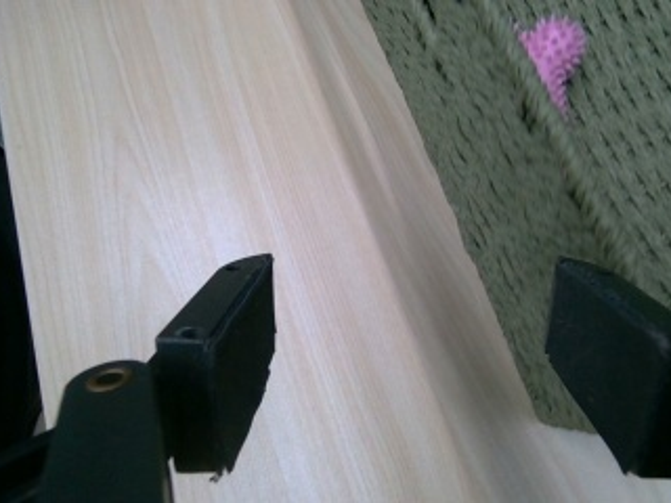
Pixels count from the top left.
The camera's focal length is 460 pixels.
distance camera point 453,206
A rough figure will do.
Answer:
22 centimeters
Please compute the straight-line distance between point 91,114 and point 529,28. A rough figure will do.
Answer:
27 centimeters
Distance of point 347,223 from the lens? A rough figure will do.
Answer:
24 centimeters
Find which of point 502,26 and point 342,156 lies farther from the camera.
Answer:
point 342,156
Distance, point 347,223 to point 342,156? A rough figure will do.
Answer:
4 centimeters
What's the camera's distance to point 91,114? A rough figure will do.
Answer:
29 centimeters
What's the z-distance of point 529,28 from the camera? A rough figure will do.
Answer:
25 centimeters
